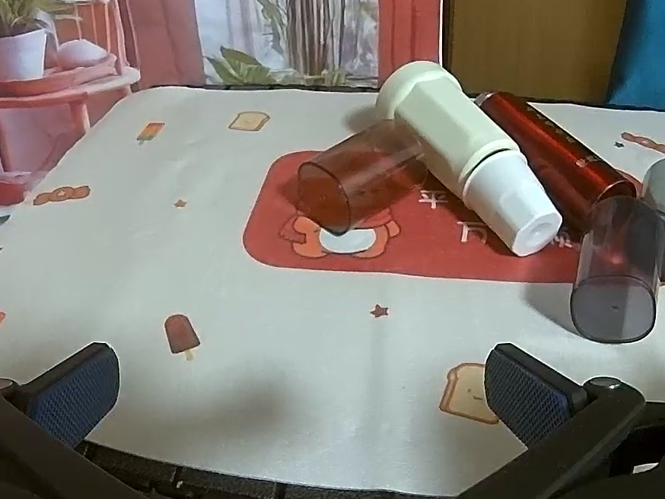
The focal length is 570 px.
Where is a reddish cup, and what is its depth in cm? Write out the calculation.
Location: (361, 184)
Edge pixels: (341, 141), (377, 212)
Span in the image = sqrt((377 - 341)^2 + (212 - 141)^2) = 80 px
Actual span: about 6.5 cm
Distance from the camera = focal length * actual span / span in the image = 570 * 6.5 / 80 = 46.3 cm
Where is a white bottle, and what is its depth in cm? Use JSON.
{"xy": [469, 167], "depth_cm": 45.3}
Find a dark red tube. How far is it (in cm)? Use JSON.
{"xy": [553, 156], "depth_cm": 46.0}
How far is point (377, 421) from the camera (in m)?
0.325
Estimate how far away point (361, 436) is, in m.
0.318
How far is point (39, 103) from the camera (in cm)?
91.2
